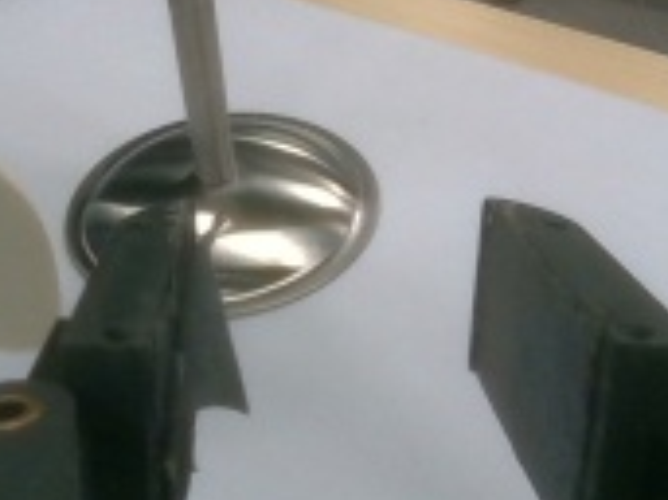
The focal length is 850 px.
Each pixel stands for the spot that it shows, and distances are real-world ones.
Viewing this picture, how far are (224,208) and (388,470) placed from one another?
146 mm

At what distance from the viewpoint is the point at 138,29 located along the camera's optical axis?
52.2 centimetres

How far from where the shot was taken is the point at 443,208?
1.297 feet

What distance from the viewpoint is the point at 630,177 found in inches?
16.14

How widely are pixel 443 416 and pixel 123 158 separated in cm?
20.4

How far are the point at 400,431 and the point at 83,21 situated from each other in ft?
1.181

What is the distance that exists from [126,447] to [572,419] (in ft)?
0.127

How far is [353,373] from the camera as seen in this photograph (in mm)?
327

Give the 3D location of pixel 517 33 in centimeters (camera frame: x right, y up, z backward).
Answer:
(11.5, 13.8, -54.3)

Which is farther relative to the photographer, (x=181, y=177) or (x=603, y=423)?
(x=181, y=177)

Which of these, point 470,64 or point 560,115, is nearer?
point 560,115

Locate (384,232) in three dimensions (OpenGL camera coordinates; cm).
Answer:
(2.2, 0.8, -38.4)

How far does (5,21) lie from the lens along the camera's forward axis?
535mm

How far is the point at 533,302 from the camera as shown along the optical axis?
8.3 cm

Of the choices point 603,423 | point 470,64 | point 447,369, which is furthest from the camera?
point 470,64

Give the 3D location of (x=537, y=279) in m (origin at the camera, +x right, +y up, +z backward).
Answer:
(0.019, -0.003, -0.083)

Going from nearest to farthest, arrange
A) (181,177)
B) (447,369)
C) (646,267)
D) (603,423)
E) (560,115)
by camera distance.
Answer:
(603,423) → (447,369) → (646,267) → (181,177) → (560,115)

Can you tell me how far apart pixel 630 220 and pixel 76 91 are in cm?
30.0

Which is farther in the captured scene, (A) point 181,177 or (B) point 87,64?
(B) point 87,64

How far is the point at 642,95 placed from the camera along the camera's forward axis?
19.28 inches

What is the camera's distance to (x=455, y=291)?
357 millimetres

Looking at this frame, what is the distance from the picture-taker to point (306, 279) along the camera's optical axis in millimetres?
360
